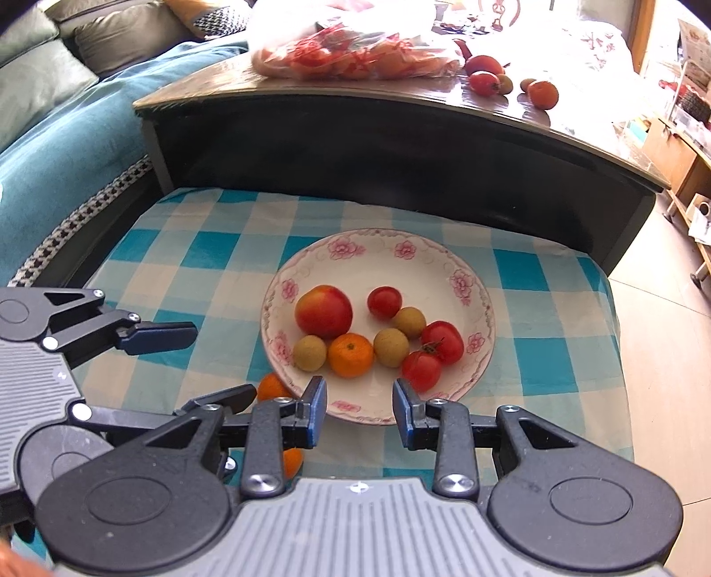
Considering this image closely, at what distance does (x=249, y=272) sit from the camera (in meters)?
0.315

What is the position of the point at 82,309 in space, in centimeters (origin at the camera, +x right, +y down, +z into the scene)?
(-15.1, 0.0, 13.5)

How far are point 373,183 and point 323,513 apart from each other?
34.8 centimetres

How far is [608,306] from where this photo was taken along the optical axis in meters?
0.282

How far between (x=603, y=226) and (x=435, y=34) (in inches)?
12.10

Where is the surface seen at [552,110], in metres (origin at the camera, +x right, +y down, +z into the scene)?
(0.218, -0.224, 0.277)

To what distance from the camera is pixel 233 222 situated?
0.359 metres

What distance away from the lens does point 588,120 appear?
0.284 meters

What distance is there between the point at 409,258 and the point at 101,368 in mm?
313

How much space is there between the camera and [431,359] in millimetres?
224

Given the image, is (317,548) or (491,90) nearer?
(317,548)

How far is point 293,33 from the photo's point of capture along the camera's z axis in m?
0.249

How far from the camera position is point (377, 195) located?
1.187ft

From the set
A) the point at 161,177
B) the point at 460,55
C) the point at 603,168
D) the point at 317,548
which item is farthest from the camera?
the point at 161,177

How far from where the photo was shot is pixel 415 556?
0.040 meters

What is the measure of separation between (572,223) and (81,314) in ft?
1.475

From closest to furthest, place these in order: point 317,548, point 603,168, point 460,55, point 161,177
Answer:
point 317,548 < point 603,168 < point 460,55 < point 161,177

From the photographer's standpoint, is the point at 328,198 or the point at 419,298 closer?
the point at 419,298

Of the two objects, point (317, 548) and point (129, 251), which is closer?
point (317, 548)

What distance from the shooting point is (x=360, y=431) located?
22.9 cm

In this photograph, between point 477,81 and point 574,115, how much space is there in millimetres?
141

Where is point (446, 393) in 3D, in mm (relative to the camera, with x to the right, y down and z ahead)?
(60, 58, 218)

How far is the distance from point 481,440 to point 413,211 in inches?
12.50
